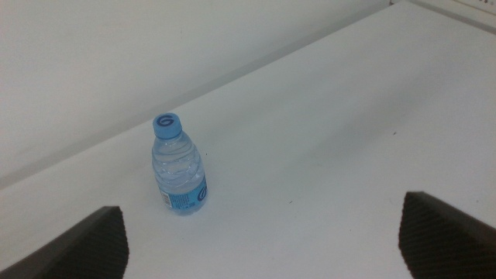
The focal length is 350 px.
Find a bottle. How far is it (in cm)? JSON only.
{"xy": [179, 166], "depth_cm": 42.8}
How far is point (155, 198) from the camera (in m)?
0.518
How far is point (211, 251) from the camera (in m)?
0.460
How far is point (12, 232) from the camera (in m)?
0.490
